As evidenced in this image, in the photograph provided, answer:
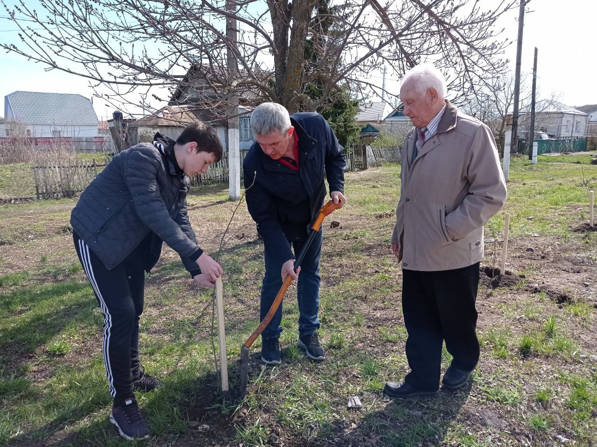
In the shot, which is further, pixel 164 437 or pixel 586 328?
pixel 586 328

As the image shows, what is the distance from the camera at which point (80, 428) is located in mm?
2420

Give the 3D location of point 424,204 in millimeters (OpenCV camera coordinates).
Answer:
(692, -105, 2279)

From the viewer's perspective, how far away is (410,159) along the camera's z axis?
2.46 m

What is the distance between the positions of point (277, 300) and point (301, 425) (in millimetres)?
740

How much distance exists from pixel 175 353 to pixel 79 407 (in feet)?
2.74

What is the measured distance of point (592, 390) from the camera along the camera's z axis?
2555 mm

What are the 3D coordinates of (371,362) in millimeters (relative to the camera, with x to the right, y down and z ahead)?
(532, 1003, 3000)

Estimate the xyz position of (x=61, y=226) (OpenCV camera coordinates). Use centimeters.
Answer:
(-487, 7, 852)

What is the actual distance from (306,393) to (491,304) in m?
2.24

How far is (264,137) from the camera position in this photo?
2471mm

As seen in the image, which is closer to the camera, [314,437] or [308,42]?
[314,437]

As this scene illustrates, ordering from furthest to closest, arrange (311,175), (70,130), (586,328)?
(70,130)
(586,328)
(311,175)

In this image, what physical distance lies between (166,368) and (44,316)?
1.89 meters

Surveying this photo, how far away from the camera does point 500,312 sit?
148 inches

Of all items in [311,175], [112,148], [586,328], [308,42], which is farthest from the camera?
[112,148]

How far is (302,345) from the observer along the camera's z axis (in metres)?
3.18

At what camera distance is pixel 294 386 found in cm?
271

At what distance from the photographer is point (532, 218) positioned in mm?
7562

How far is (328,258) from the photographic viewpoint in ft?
19.3

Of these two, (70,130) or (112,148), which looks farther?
(70,130)

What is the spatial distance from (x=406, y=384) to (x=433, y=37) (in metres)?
4.69

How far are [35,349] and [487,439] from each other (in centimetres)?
348
